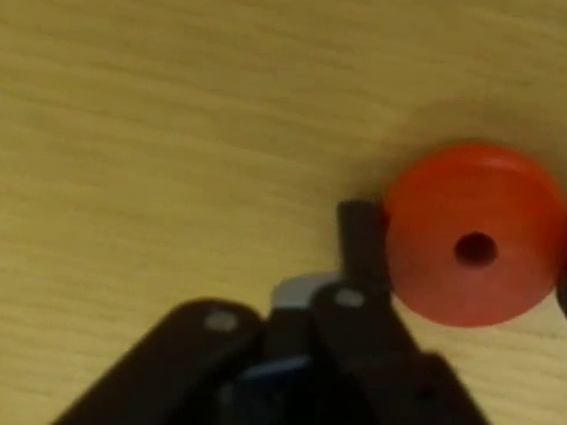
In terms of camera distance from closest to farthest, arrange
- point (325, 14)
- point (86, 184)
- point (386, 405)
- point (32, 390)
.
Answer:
point (386, 405)
point (325, 14)
point (86, 184)
point (32, 390)

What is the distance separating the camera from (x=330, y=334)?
0.119 m

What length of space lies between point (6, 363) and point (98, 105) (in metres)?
0.068

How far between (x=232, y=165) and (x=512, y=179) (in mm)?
55

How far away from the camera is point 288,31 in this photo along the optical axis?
0.518ft

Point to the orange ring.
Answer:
[477,212]

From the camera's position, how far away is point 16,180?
178 millimetres

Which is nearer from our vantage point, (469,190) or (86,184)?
(469,190)

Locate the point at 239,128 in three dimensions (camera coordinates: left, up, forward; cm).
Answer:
(0.9, 1.7, 16.8)

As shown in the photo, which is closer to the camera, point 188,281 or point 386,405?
point 386,405

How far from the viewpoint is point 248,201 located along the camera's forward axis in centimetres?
17.6

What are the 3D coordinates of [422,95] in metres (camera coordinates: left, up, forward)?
(-0.026, 0.022, 0.161)

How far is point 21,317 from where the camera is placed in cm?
19.4

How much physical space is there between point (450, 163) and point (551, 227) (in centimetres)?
2.2

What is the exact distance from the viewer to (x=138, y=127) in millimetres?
170

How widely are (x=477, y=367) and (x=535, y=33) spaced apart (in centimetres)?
7.6

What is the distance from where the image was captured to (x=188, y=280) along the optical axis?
18.6 centimetres

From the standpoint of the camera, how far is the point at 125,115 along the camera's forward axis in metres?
0.169
